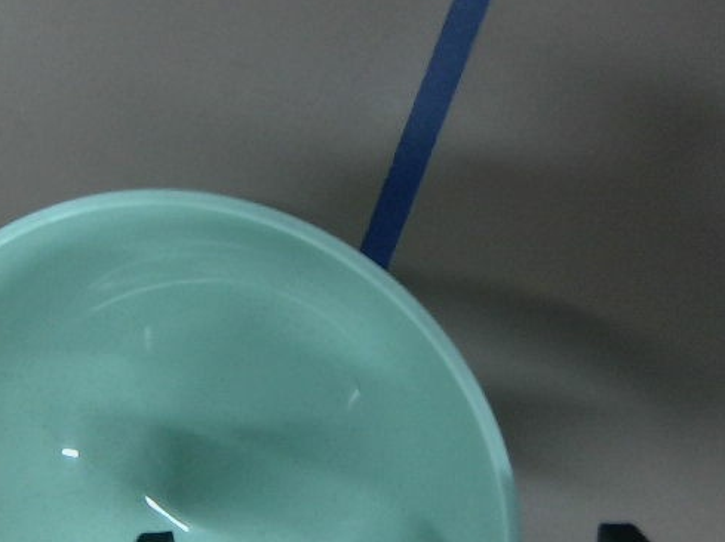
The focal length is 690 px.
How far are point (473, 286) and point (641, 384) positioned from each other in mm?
54

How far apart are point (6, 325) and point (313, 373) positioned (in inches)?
3.10

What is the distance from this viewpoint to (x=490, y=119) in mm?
195

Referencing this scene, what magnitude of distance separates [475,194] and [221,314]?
0.257 feet

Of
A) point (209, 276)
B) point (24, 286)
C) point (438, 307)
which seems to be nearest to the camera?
point (24, 286)

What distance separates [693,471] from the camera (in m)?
0.197

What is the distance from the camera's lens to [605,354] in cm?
19.7

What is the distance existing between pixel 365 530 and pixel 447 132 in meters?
0.114

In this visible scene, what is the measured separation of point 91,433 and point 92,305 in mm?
39

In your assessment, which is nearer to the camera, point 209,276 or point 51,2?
point 209,276

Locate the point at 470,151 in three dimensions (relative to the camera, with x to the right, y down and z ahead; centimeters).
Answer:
(3.0, -3.3, 19.6)

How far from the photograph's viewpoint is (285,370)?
0.190m

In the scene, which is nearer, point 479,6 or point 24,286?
point 24,286

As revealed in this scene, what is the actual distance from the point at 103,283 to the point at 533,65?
128 mm

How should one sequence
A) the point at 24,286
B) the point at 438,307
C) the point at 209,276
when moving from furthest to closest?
1. the point at 438,307
2. the point at 209,276
3. the point at 24,286

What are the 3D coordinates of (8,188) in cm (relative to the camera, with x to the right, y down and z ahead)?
(-10.9, -2.5, 20.7)

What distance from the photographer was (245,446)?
7.59 inches

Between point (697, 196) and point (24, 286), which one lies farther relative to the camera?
point (697, 196)

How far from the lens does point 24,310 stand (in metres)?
0.160

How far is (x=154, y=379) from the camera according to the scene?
190 millimetres

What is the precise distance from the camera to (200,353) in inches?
7.48

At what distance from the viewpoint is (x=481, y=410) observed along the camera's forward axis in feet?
0.500

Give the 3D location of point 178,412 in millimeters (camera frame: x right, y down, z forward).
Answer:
(-52, 40, 192)
